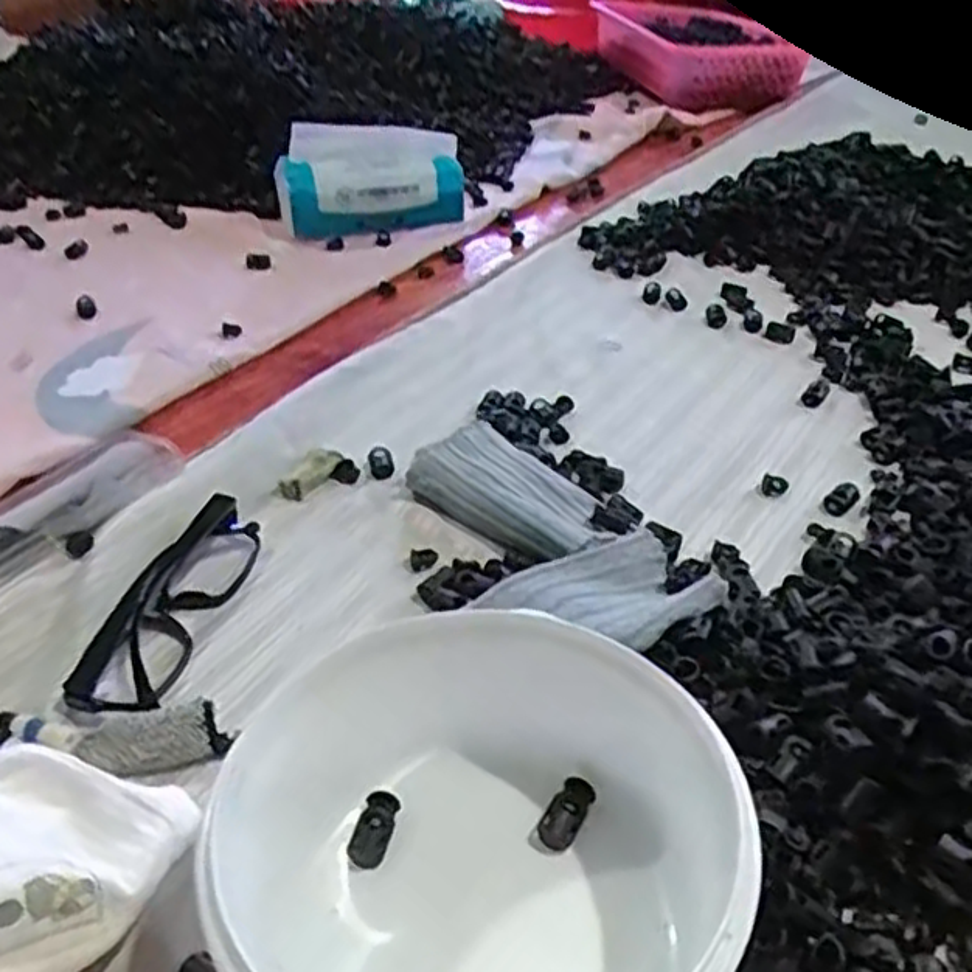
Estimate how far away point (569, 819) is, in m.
0.356
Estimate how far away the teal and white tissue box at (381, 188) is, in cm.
84.6
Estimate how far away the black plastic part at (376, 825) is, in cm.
35.9
